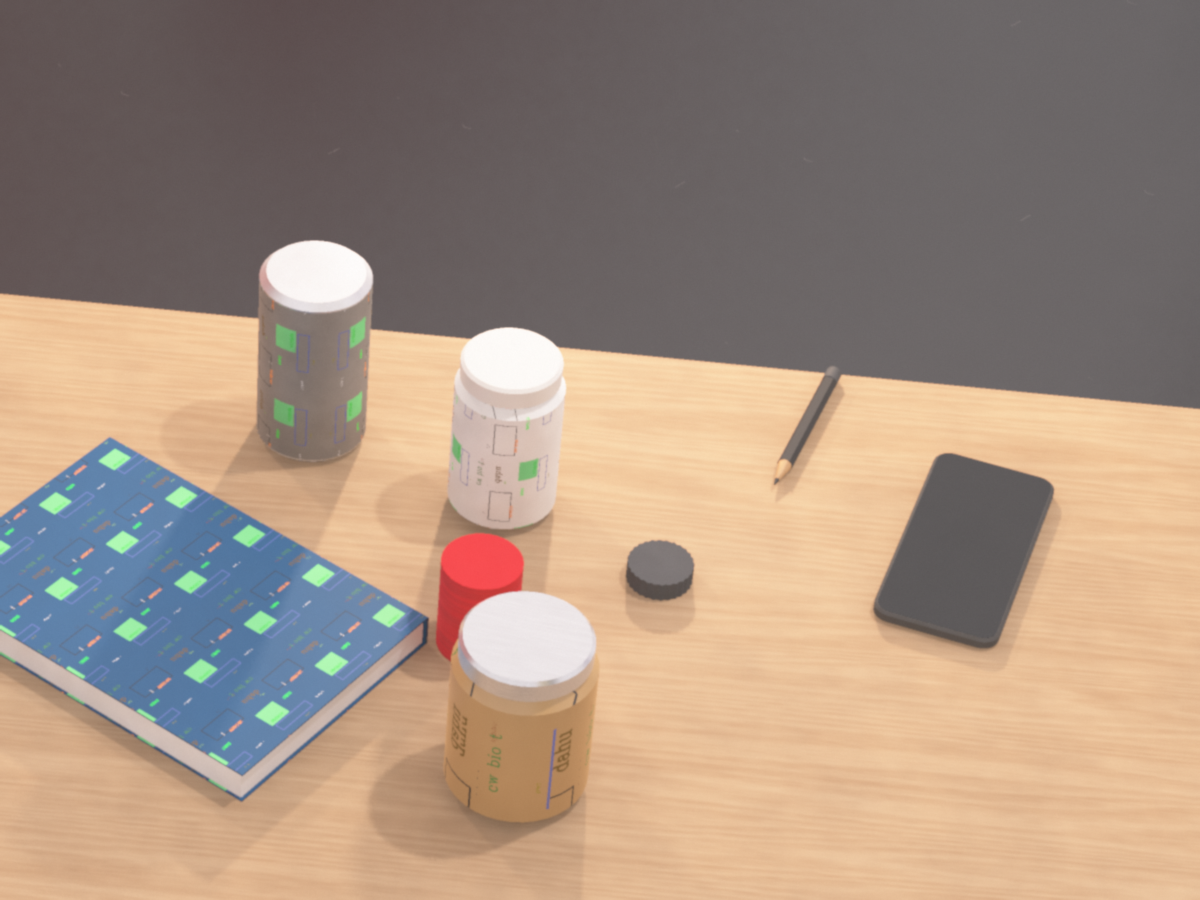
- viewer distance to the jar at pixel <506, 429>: 2.13 m.
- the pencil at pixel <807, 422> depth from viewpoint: 2.27 m.
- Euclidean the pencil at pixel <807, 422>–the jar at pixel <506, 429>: 0.23 m.
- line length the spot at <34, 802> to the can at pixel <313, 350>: 0.33 m.
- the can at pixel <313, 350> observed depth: 2.16 m.
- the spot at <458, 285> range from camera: 3.77 m.
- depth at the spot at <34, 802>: 1.99 m.
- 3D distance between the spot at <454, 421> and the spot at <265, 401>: 0.12 m.
